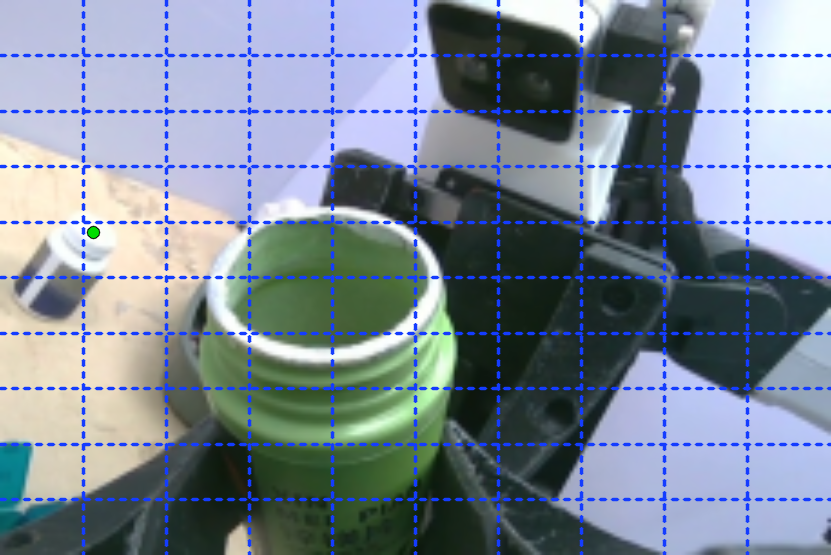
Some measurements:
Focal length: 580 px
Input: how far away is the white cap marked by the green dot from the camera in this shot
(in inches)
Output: The z-distance from the camera to the white cap marked by the green dot is 18 inches.
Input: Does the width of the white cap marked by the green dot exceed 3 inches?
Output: No.
